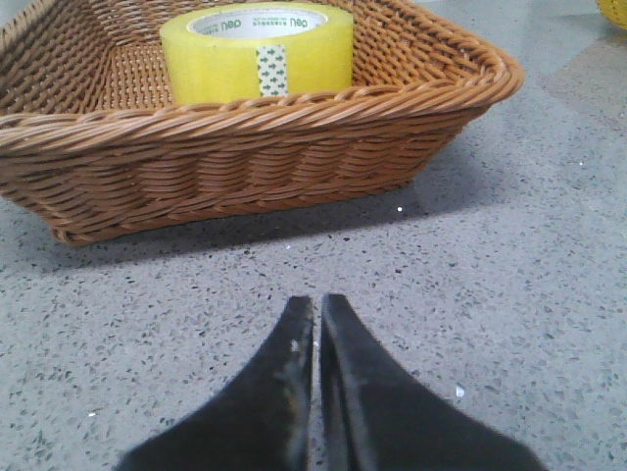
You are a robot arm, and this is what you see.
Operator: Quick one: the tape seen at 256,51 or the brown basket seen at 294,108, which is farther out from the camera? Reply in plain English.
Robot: For the brown basket seen at 294,108 versus the tape seen at 256,51, the deeper object is the tape.
